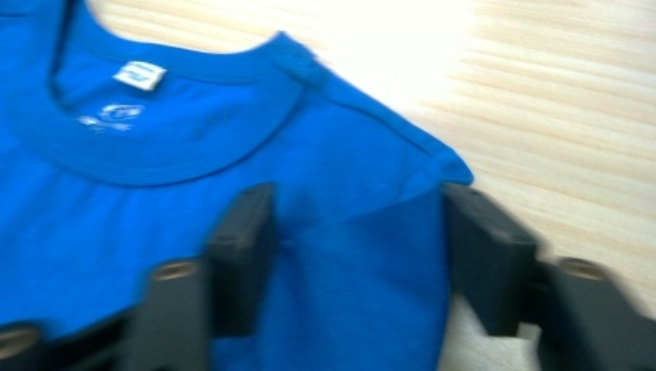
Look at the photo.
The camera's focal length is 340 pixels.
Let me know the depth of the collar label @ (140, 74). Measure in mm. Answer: Its depth is about 143 mm.
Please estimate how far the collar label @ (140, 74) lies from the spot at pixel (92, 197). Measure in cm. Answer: The distance is about 5.8 cm.
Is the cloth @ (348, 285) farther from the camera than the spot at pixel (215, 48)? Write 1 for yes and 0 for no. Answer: 0
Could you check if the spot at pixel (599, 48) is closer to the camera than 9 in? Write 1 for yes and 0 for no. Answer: 1
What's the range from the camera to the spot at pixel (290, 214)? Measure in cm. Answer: Roughly 9.5 cm from the viewpoint.
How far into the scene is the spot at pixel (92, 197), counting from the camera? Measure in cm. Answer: Somewhere near 11.8 cm.
